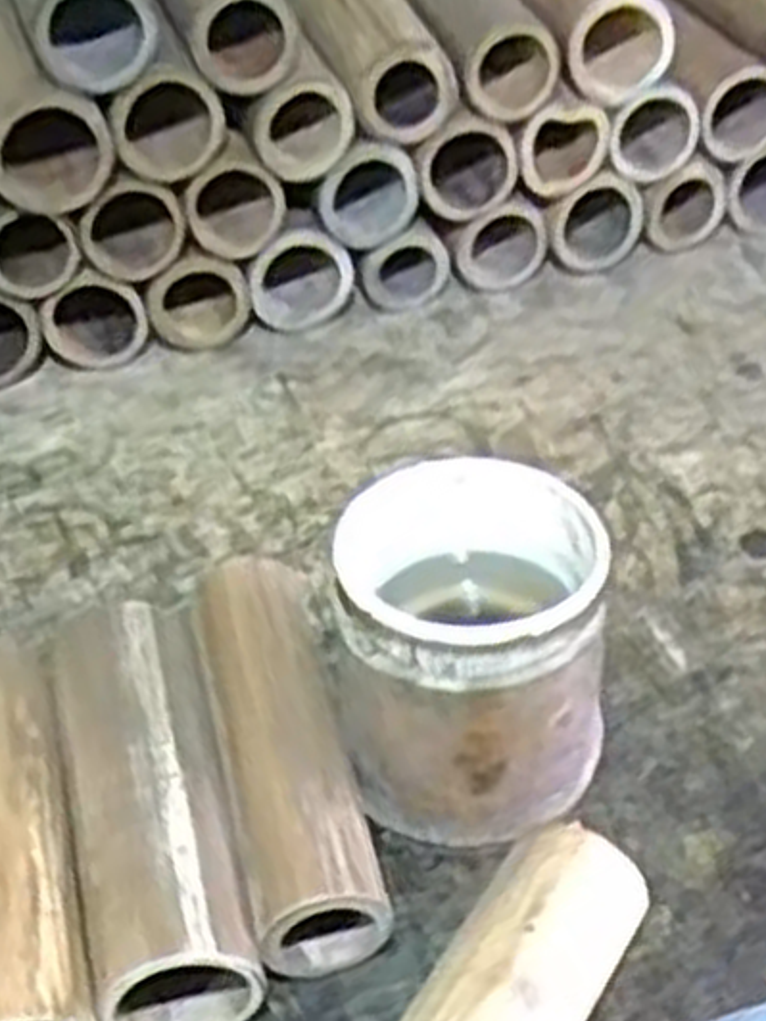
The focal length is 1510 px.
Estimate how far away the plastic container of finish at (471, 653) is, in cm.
57.2
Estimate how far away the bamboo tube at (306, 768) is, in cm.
59.5
